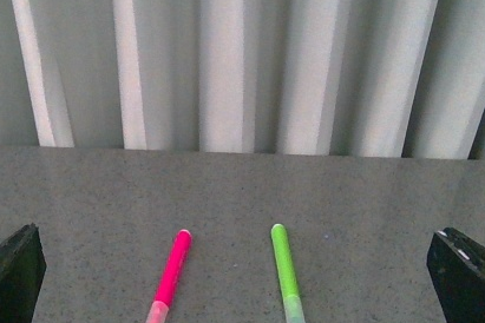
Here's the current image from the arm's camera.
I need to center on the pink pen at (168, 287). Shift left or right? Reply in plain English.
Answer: Horizontally, the pink pen at (168, 287) is offset from the gripper to the left.
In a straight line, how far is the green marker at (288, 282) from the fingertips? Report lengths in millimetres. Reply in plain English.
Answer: The straight-line distance between the gripper tips and the green marker at (288, 282) is 357 mm.
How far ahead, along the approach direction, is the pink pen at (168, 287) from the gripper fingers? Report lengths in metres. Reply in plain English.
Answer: The axial distance from the jaws to the pink pen at (168, 287) is 0.224 m.
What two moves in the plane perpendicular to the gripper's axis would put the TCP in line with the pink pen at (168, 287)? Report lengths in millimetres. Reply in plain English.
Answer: To line the gripper up with the pink pen at (168, 287) in its own frame, it should move 28 mm left and 263 mm down.
